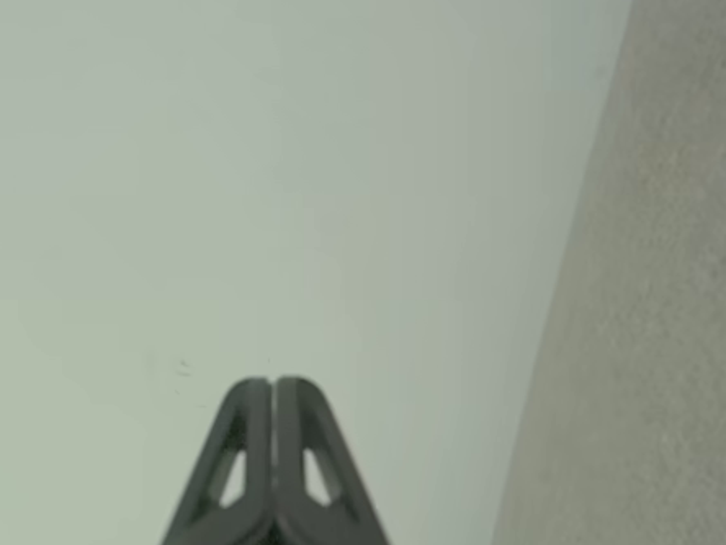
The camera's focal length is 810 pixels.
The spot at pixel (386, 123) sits 0.602 meters from the camera.
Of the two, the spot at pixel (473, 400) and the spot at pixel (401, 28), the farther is the spot at pixel (473, 400).
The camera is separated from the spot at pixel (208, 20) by 0.559 meters.
